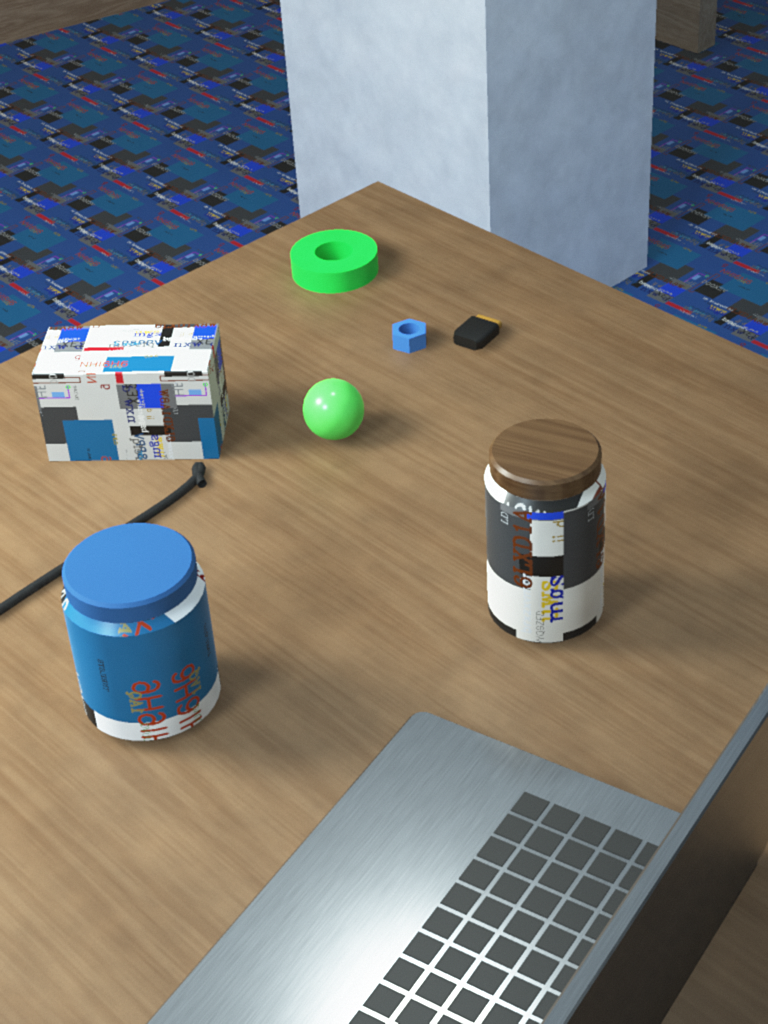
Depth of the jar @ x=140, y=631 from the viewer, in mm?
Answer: around 1039 millimetres
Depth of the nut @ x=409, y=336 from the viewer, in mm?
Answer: around 1413 millimetres
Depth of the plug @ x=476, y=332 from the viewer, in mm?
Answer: around 1416 millimetres
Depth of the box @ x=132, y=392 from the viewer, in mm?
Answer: around 1289 millimetres
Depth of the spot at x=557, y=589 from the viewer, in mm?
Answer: around 1112 millimetres
